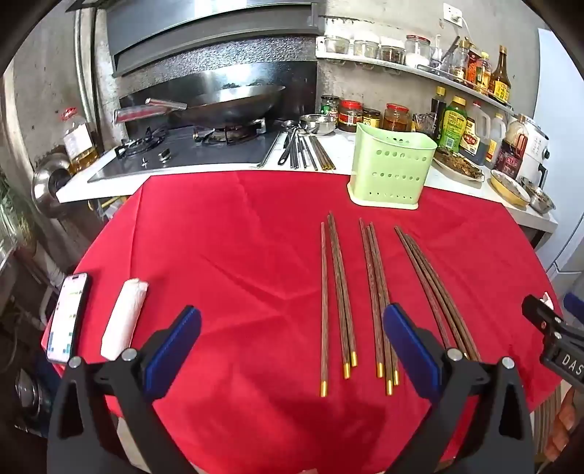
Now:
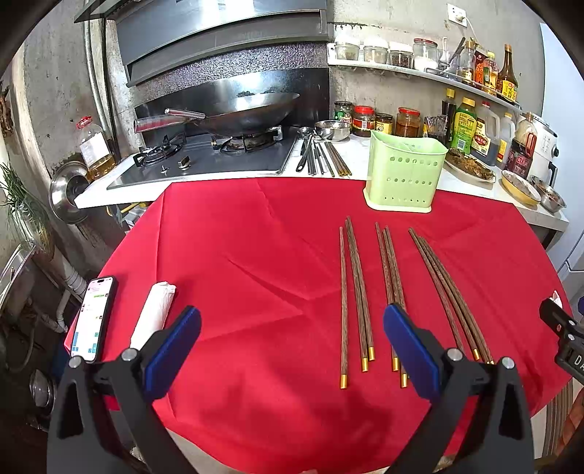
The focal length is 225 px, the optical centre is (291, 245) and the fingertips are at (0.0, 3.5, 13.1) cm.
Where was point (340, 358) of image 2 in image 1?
[319, 363]
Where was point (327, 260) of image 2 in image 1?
[307, 258]
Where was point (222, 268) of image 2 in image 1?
[196, 265]
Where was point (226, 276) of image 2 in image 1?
[200, 273]
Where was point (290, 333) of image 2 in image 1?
[267, 335]
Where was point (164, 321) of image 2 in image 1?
[135, 320]
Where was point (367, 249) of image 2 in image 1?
[350, 247]
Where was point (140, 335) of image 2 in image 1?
[111, 335]
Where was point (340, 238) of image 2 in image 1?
[322, 235]
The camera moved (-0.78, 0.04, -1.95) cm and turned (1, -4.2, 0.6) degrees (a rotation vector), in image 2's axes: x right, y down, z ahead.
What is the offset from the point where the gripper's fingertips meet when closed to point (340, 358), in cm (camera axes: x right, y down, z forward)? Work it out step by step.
Match in image 1: (319, 363)
Lens distortion: noticeable, but triangulation still works here
Corrected for the turn = (319, 363) rotated by (-1, 4.2, -0.6) degrees = (338, 369)
Shift in y = 369 - 358 = 11 px
Pixels from centre = 369 - 245 = 124 px
Depth = (focal length · move down - pixels from centre · move ahead) / shift = (225 · 0.04 - 124 · (-1.95)) / 11 = (9 - (-241.8)) / 11 = 250.8 / 11 = 22.8 cm
Right of the camera ≈ 5.5 cm
Down from the camera ≈ 12.8 cm
From the fingertips = (right, down, depth) - fingertips = (5.5, 12.8, 22.8) - (0.0, 3.5, 13.1) = (5.5, 9.3, 9.7) cm
Between the fingers? no
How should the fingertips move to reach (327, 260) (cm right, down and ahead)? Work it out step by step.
Match in image 1: (307, 258)
Lens distortion: small
Corrected for the turn = (307, 258) rotated by (-1, 4.2, -0.6) degrees = (324, 262)
Shift in x = 324 - 327 = -3 px, too small to triangulate
Estimated depth ≈ 32.6 cm
Right of the camera ≈ 5.4 cm
Down from the camera ≈ 2.1 cm
From the fingertips = (right, down, depth) - fingertips = (5.4, 2.1, 32.6) - (0.0, 3.5, 13.1) = (5.4, -1.4, 19.5) cm
Between the fingers? no
